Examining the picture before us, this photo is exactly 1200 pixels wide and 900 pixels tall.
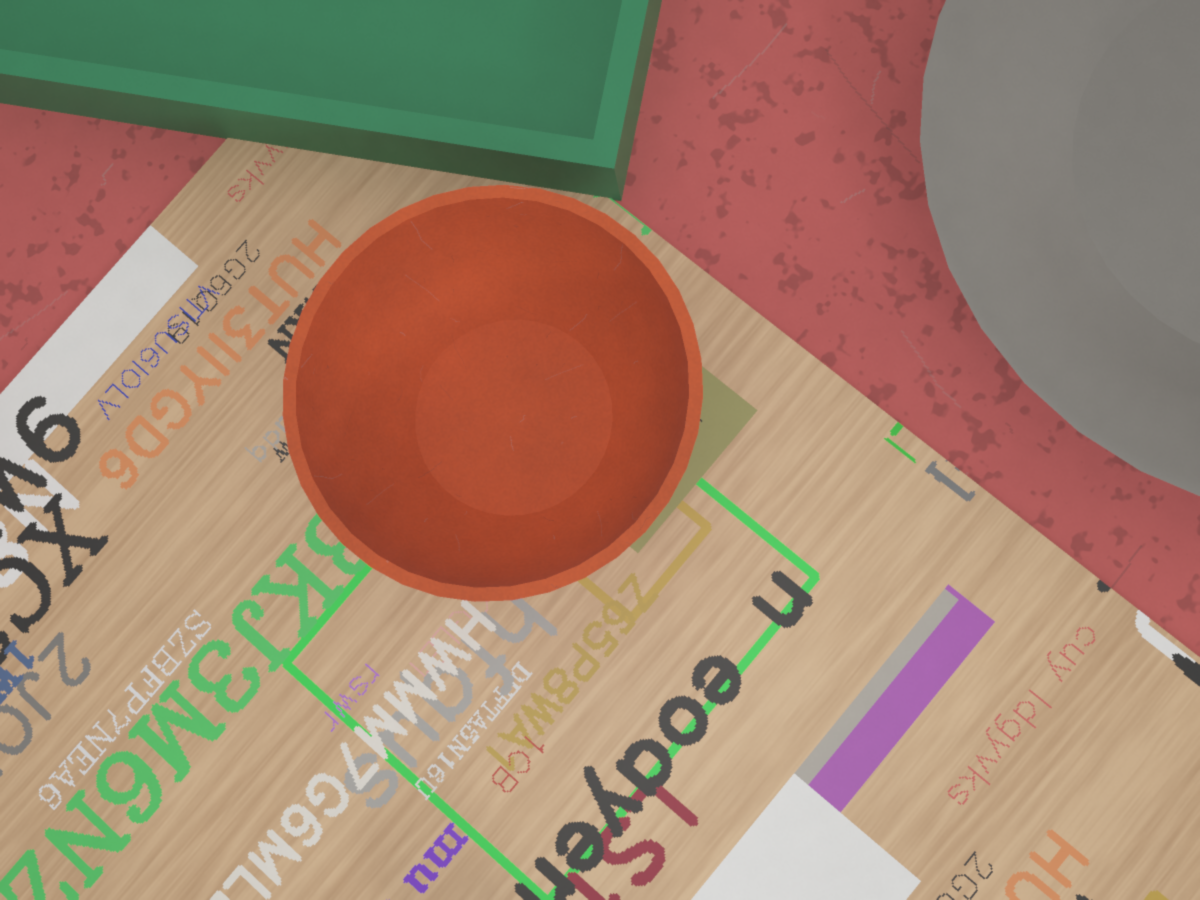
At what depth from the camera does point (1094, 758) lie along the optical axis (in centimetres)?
30.6

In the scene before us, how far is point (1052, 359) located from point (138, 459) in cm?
22.1

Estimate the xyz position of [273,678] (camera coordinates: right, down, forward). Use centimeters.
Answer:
(-7.9, 5.5, 32.6)

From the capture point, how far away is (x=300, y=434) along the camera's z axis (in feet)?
0.975

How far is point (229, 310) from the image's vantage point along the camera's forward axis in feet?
1.122

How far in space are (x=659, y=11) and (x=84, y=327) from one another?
16.8cm

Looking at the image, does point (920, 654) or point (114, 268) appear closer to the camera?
point (920, 654)

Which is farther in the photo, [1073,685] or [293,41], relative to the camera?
[293,41]

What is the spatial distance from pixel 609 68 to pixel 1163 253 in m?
0.138

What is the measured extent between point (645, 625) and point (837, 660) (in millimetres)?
45

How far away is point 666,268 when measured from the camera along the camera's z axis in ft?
1.094

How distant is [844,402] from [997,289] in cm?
4.4

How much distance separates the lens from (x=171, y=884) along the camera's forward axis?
32.0cm

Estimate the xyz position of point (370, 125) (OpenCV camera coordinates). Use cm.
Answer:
(-5.5, -7.8, 32.4)

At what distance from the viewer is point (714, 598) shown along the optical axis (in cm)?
31.9

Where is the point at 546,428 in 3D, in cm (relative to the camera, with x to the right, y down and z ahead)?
(-1.3, -0.5, 32.5)

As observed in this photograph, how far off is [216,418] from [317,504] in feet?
0.195

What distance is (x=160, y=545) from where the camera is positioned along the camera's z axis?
334 millimetres

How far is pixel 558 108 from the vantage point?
341 mm

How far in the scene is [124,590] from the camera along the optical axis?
33.3cm
